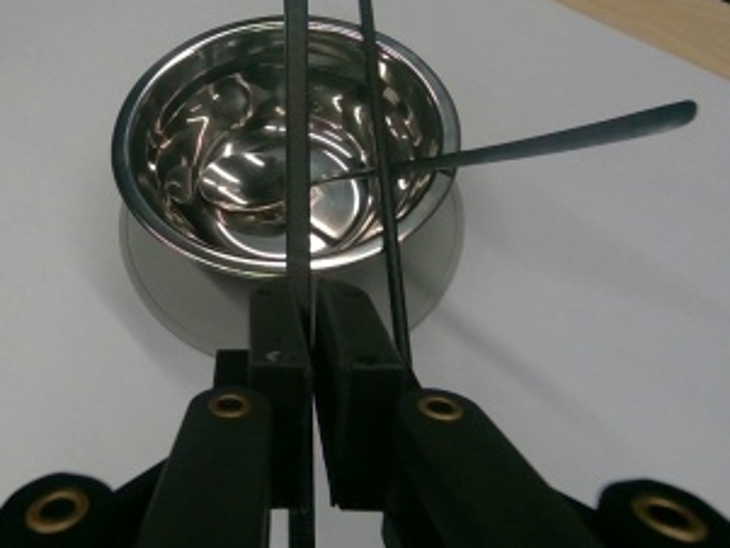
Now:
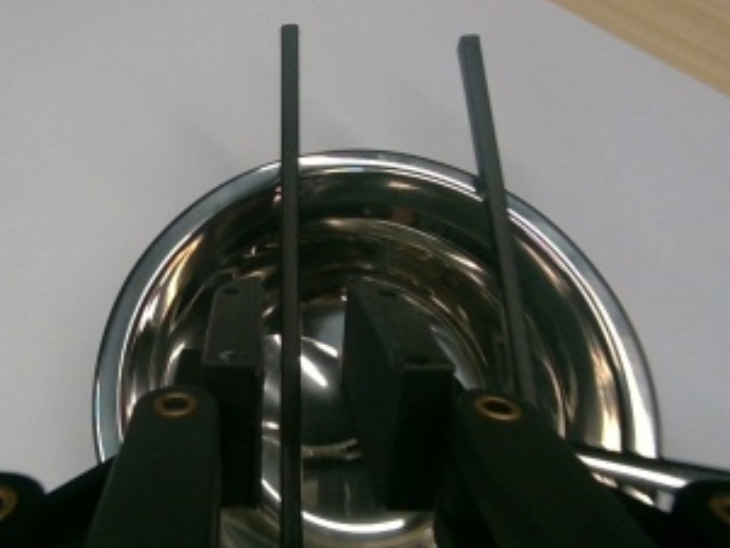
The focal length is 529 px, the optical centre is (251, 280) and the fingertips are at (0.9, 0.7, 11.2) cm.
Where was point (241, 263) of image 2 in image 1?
[205, 96]
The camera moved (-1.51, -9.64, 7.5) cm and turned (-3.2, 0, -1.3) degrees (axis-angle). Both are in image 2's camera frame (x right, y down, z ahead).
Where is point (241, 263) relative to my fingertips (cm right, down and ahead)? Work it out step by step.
Match in image 1: (205, 96)
Lens distortion: small
Without the rotation = (205, 96) rotated by (3.2, 0, 1.3) degrees = (209, 61)
Disparity in y = 61 − 263 = -202 px
Pixels from centre = 61 − 280 = -219 px
Depth = (focal length × move down − pixels from centre × move ahead) / disparity = (529 × (-9.64) − (-219) × 7.5) / (-202) = (-5099.56 − (-1642.5)) / (-202) = -3457.06 / (-202) = 17.1 cm
Right of the camera = (x − centre x) × depth / focal length = (241 − 251) × 17.1 / 529 = -0.3 cm
Down from the camera = (y − centre y) × depth / focal length = (263 − 280) × 17.1 / 529 = -0.5 cm
Offset = (right, down, depth) − fingertips = (-0.3, -0.5, 17.1) − (0.9, 0.7, 11.2) = (-1.2, -1.2, 5.9) cm
Between the fingers? no
